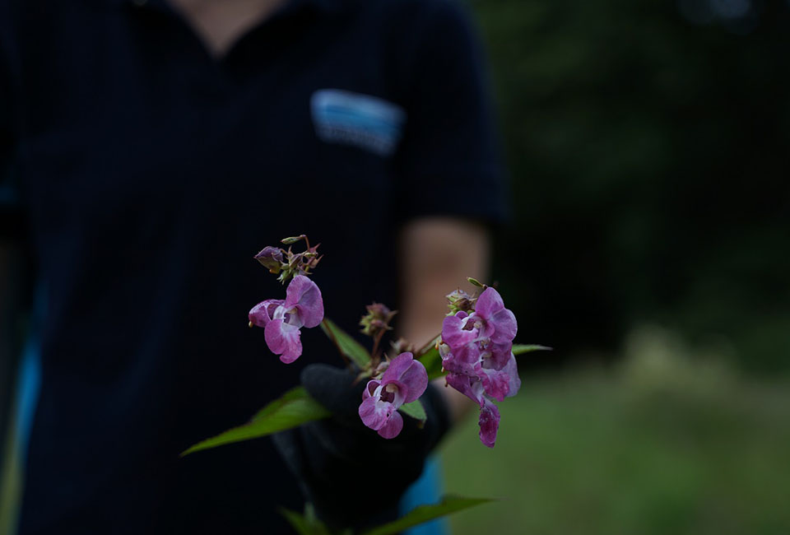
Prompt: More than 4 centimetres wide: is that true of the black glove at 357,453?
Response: yes

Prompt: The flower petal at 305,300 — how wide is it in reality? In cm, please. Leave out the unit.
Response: 1.9

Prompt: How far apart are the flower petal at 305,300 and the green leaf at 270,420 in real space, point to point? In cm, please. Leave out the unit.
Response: 9.7

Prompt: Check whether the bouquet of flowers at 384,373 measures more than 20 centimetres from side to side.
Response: no

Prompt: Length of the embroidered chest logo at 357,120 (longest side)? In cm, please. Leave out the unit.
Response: 8.6

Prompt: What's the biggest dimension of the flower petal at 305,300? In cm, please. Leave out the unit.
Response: 2.6

